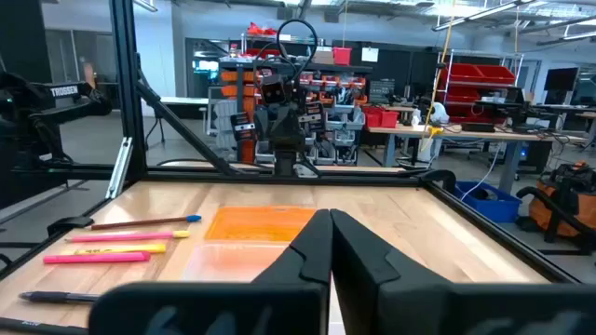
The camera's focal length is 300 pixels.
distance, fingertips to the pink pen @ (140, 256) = 40.1 cm
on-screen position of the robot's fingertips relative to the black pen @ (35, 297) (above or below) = above
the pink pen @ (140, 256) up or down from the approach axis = down
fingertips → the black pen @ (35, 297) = 40.0 cm
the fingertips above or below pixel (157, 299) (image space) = above
